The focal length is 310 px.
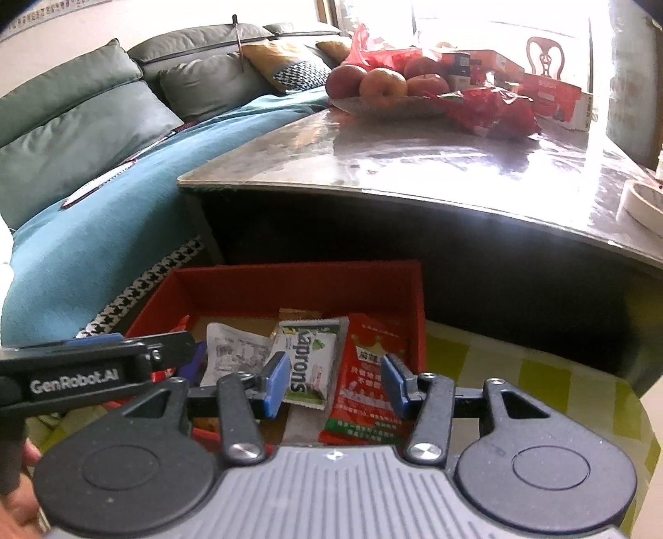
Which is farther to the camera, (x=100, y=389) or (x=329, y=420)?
(x=329, y=420)

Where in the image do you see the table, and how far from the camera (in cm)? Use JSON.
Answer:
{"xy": [414, 162], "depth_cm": 27.8}

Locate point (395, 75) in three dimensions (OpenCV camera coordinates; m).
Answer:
(0.100, -0.334, 0.396)

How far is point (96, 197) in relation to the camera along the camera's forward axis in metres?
0.398

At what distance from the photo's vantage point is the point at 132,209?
12.82 inches

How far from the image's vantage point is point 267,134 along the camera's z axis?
1.542 feet

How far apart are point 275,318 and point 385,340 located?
0.432 feet

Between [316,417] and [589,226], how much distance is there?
252 mm

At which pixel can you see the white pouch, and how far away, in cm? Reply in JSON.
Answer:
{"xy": [234, 353], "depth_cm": 25.0}

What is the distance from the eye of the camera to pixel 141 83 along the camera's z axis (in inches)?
30.92

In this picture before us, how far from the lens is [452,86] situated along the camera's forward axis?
0.436 meters

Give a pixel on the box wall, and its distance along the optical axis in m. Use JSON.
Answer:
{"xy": [417, 315], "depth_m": 0.230}

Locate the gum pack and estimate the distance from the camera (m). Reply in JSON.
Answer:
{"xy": [311, 359], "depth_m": 0.244}

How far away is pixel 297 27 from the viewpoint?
139.7 cm

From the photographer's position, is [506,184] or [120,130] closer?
[506,184]

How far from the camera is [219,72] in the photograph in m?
0.959

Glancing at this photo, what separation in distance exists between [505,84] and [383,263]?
0.650 m

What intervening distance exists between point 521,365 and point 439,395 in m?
0.218

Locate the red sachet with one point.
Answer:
(373,382)

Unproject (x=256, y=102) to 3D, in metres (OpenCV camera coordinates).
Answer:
(-0.260, -0.633, 0.899)

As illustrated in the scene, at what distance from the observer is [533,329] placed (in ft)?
0.789

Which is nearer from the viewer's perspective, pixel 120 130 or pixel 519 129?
pixel 519 129

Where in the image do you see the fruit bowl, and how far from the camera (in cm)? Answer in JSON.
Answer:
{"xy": [395, 106], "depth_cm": 42.0}
